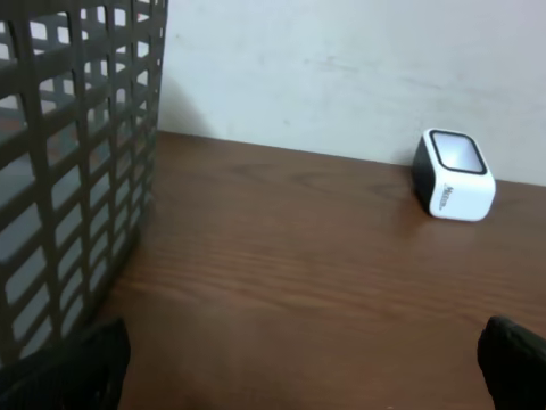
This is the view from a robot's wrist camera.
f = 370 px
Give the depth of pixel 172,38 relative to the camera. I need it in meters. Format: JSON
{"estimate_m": 0.537}

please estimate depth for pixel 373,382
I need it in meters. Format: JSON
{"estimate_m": 0.270}

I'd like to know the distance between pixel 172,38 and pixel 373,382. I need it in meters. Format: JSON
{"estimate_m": 0.505}

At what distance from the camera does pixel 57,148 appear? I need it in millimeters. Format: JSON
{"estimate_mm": 173}

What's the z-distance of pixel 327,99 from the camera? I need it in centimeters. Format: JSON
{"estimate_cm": 57.1}

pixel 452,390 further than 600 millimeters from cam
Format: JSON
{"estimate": false}

